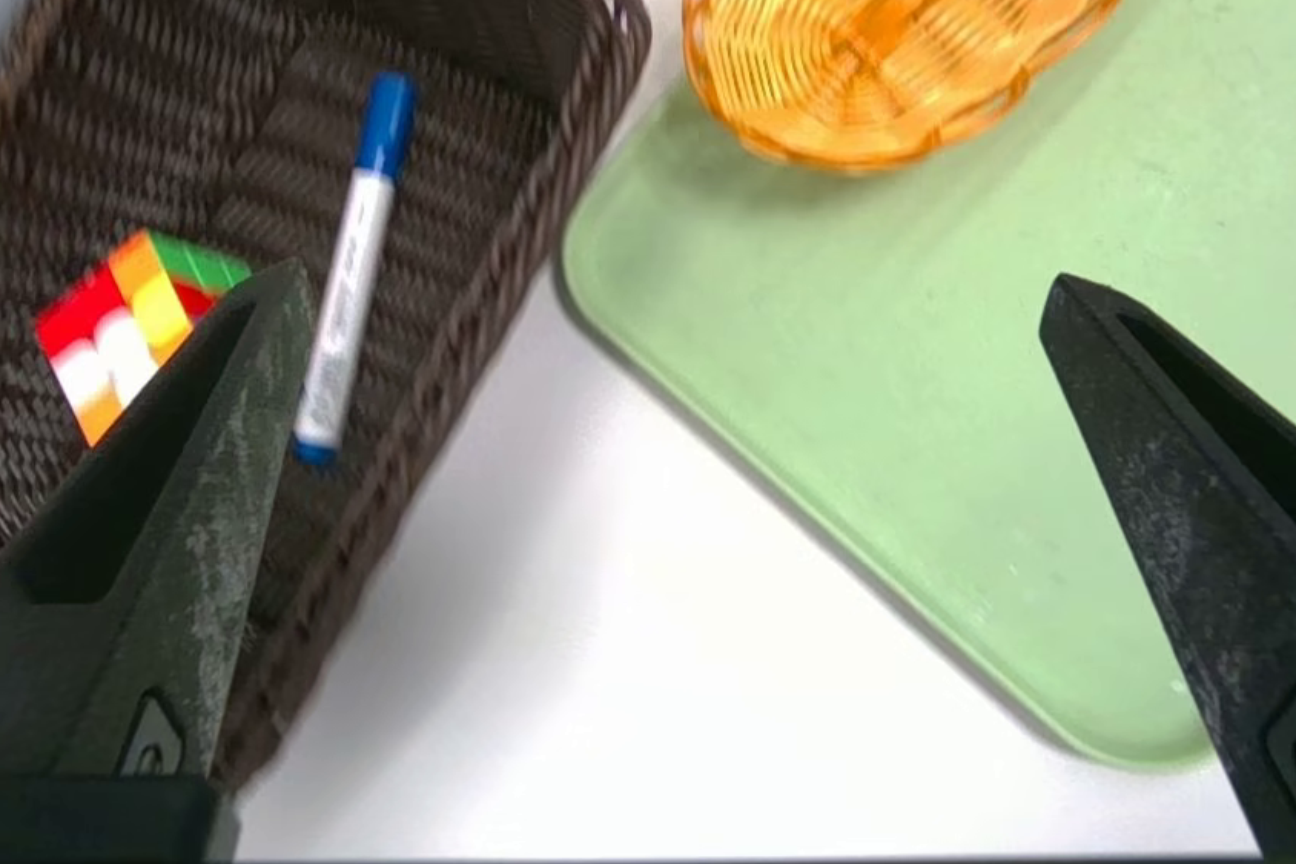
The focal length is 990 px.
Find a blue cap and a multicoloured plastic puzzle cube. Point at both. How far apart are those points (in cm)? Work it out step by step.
Blue cap: pixel (392, 94), depth ≈ 37.4 cm
Multicoloured plastic puzzle cube: pixel (112, 327), depth ≈ 33.3 cm
Offset across the image ≈ 12.4 cm
Depth offset = 37.4 - 33.3 = 4.1 cm
Total distance = sqrt(offset across the image^2 + depth offset^2) = sqrt(12.4^2 + 4.1^2) = 13.1 cm
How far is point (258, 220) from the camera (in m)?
0.399
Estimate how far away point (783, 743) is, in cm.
33.1
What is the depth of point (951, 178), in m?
0.337
